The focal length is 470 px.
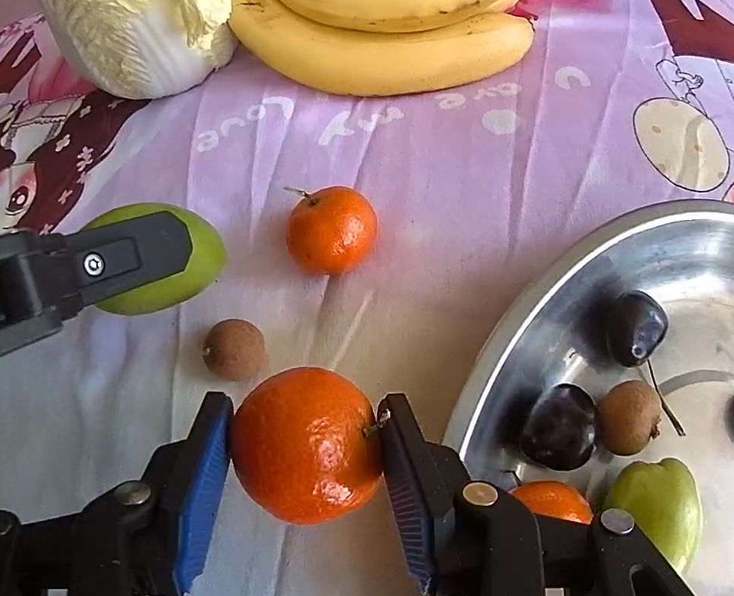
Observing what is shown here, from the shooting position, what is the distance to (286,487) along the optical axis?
103 mm

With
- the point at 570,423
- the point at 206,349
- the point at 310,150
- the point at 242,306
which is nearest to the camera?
the point at 570,423

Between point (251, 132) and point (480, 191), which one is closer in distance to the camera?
point (480, 191)

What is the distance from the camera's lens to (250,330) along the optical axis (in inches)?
6.94

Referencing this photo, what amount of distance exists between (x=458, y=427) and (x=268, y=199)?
0.134m

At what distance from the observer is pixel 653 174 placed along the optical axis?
0.184 meters

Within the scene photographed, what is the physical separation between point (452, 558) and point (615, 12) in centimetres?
32.1

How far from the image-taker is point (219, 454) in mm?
100

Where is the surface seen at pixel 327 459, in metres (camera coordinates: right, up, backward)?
(-0.008, -0.037, -0.103)

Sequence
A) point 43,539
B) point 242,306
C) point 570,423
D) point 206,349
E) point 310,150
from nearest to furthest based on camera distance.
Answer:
point 43,539 → point 570,423 → point 206,349 → point 242,306 → point 310,150

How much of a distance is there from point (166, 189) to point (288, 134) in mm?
69

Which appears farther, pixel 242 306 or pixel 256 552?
pixel 242 306

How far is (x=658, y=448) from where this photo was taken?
151 mm

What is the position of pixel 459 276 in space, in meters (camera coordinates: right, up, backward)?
(0.037, 0.008, -0.185)

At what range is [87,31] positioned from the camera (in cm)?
17.7

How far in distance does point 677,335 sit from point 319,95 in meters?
0.209

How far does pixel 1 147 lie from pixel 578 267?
378 mm

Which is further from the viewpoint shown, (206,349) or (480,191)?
(480,191)

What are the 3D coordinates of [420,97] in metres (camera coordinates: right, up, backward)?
(0.030, 0.104, -0.229)

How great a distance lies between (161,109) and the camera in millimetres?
251

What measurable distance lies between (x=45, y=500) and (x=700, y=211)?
1.011 feet

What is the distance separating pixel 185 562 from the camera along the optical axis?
0.217ft

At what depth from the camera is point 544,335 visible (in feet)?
0.505
